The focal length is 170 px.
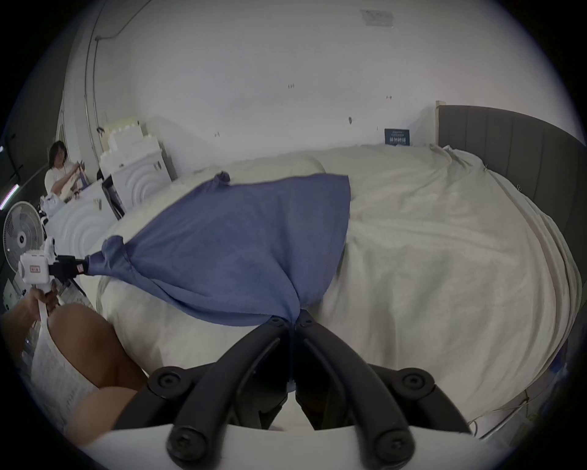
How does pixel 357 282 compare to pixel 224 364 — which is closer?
pixel 224 364

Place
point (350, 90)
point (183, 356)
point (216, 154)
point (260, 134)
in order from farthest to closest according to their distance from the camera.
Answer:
1. point (216, 154)
2. point (260, 134)
3. point (350, 90)
4. point (183, 356)

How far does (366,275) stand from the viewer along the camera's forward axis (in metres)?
0.206

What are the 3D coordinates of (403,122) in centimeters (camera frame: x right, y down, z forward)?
(71.4, -73.3, 82.4)

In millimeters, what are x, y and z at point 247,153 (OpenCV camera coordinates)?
(-351, -620, 1194)

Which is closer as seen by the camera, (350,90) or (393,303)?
(393,303)

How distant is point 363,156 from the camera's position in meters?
0.665

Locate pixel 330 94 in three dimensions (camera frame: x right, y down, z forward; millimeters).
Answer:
(233, -884, 840)

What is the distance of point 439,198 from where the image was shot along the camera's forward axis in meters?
0.302

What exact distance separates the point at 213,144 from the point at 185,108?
0.454 meters

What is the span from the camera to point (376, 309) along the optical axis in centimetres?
16.8

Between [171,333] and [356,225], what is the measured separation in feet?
1.119

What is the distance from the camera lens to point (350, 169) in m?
0.523

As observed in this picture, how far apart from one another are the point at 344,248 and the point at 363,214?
0.350 ft

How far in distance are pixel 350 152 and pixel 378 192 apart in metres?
0.522

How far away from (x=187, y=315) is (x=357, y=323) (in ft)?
0.729

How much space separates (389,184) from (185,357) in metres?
0.531

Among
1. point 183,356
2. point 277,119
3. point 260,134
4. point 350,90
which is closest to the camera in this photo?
point 183,356

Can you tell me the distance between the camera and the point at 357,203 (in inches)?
13.60

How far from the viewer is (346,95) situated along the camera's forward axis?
821 millimetres

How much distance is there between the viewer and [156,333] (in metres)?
0.178

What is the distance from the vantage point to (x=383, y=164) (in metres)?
0.534

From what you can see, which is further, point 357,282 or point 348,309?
point 357,282
